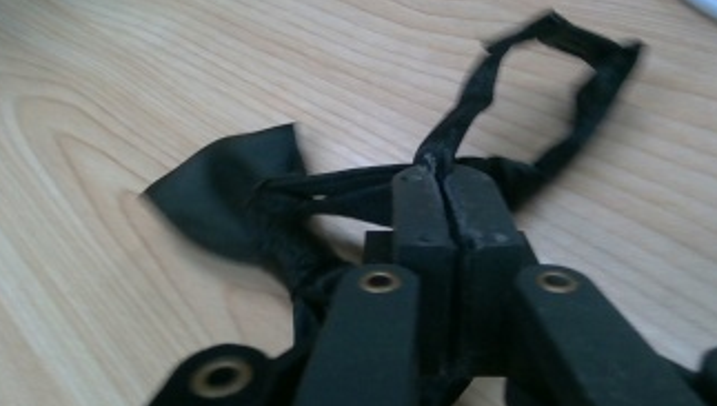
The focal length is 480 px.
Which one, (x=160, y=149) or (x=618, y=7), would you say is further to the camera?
(x=160, y=149)

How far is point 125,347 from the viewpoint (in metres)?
0.14

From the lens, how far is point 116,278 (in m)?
0.15

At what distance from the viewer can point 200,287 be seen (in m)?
0.14

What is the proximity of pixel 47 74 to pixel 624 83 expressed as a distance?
230 millimetres

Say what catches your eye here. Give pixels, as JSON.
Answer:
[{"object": "bow tie", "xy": [265, 207]}]

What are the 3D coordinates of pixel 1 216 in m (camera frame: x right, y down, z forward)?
(-0.124, 0.004, 0.179)

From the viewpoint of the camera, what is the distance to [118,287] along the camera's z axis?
0.487 feet

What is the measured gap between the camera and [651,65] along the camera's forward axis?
13.4 cm

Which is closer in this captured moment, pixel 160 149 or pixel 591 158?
pixel 591 158

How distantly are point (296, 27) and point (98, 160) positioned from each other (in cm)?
8.7

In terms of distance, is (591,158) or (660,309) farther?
(591,158)

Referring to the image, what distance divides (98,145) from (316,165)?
90 millimetres

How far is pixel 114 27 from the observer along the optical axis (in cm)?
22.5

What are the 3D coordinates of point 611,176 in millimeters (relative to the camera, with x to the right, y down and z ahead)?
(67, -7, 121)

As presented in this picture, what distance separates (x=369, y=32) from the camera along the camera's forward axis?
0.577 ft

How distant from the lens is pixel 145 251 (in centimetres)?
15.3

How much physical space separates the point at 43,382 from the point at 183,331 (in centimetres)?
4.0
